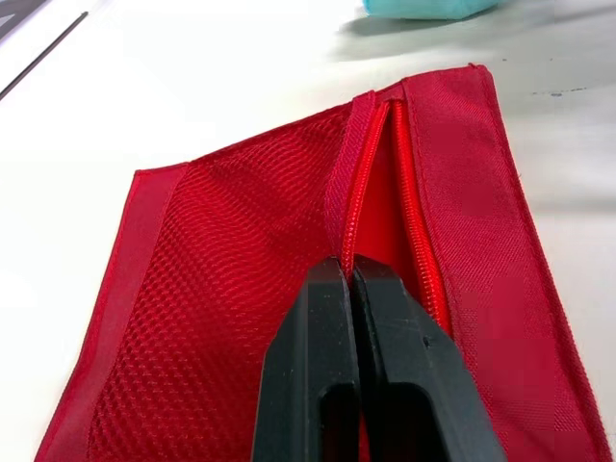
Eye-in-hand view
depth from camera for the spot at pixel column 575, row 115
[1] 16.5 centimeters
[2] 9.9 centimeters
[1]
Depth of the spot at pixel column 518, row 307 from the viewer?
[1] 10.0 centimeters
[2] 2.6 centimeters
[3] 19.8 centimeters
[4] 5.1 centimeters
[1]
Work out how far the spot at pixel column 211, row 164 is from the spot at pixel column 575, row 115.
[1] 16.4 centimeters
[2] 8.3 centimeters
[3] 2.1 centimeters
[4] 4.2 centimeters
[1]
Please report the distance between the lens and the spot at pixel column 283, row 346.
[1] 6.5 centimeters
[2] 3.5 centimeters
[1]
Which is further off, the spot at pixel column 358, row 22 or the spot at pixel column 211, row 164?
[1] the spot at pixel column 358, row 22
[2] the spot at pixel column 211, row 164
[1]
